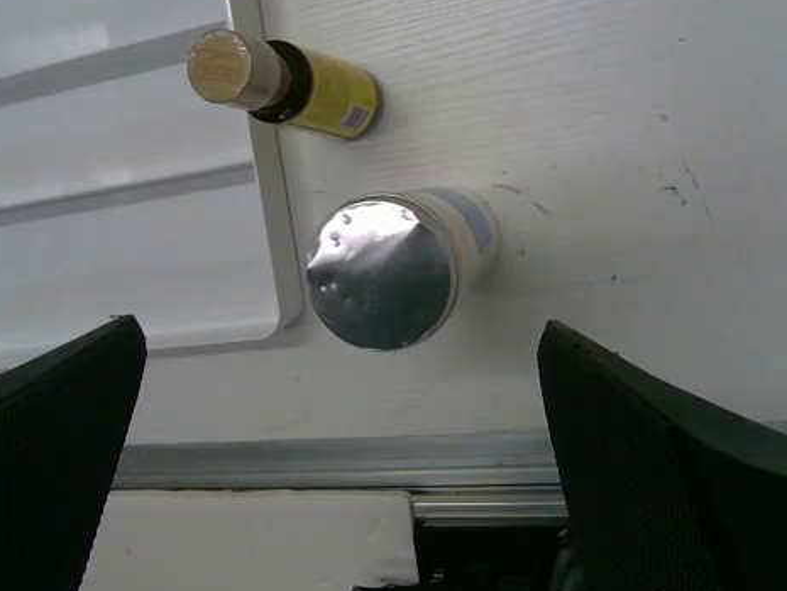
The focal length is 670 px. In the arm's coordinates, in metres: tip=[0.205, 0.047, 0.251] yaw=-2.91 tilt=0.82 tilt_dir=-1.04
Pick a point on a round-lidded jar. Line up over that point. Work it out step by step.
Round-lidded jar: pixel (395, 259)
Where the gripper would land: (426, 277)
Error right in the image ≈ -0.012 m
Error up in the image ≈ 0.006 m
Image right, in the arm's axes = (cos(yaw), sin(yaw)) = (cos(-2.91), sin(-2.91)) = (-0.973, -0.230)
Image up, in the arm's axes = (-sin(yaw), cos(yaw)) = (0.230, -0.973)
Move = error right × image right + error up × image up = -0.012 × (-0.973, -0.230) + 0.006 × (0.230, -0.973) = (0.013, -0.003) m
Target = tip + move = (0.205, 0.047) + (0.013, -0.003) = (0.218, 0.044) m
Length of the move = √(0.013² + (-0.003)²) = 0.013 m
Lined up before moving (within 0.02 m)? 0.013 < 0.02, so yes
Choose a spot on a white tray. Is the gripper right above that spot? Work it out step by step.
White tray: pixel (75, 195)
Where the gripper would land: (426, 277)
Error right in the image ≈ -0.273 m
Error up in the image ≈ 0.022 m
Image right, in the arm's axes = (cos(yaw), sin(yaw)) = (cos(-2.91), sin(-2.91)) = (-0.973, -0.230)
Image up, in the arm's axes = (-sin(yaw), cos(yaw)) = (0.230, -0.973)
Move = error right × image right + error up × image up = -0.273 × (-0.973, -0.230) + 0.022 × (0.230, -0.973) = (0.271, 0.041) m
Target = tip + move = (0.205, 0.047) + (0.271, 0.041) = (0.476, 0.088) m
Length of the move = √(0.271² + 0.041²) = 0.274 m
Lined up (within 0.02 m)? 0.274 ≥ 0.02, so no
